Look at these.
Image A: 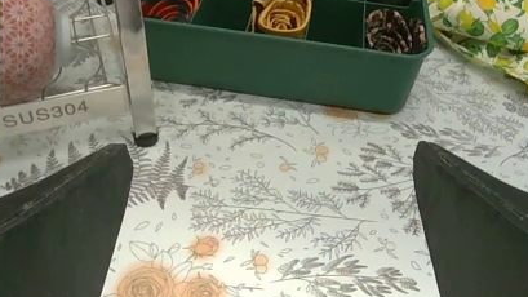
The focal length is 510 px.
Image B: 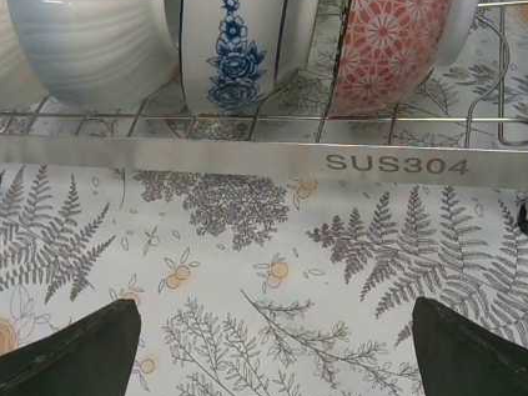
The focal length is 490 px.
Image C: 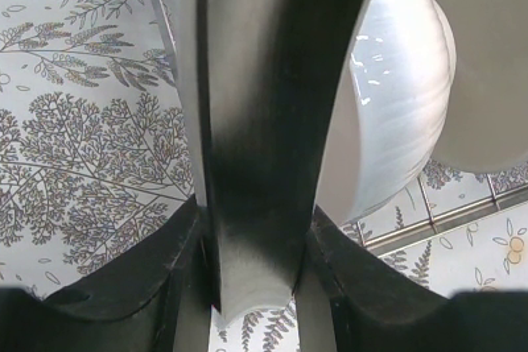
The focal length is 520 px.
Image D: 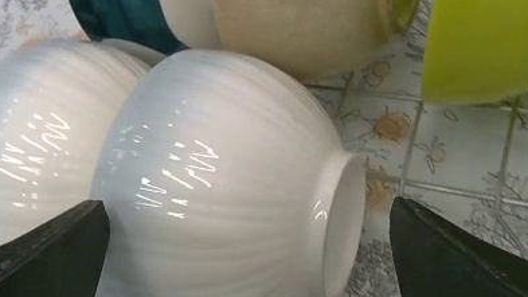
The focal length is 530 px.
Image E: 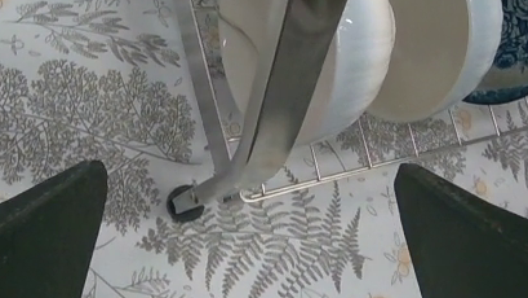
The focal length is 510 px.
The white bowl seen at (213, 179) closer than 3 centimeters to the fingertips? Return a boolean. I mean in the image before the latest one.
True
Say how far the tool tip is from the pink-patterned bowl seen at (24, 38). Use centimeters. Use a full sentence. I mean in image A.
Distance from the claw tips to the pink-patterned bowl seen at (24, 38) is estimated at 32.4 centimeters.
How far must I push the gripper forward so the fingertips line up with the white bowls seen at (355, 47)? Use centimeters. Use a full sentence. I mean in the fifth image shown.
Depth-wise, along the approach, the white bowls seen at (355, 47) lies in front of the fingers by 8.3 centimeters.
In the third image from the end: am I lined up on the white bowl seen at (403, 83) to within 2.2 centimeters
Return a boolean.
False
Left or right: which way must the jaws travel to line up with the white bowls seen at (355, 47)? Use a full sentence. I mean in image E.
With the gripper as reference, the white bowls seen at (355, 47) sits to the right.
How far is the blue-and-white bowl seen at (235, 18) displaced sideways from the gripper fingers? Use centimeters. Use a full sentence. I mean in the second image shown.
Measured left/right from the fingertips, the blue-and-white bowl seen at (235, 18) sits 1.8 centimeters to the left.
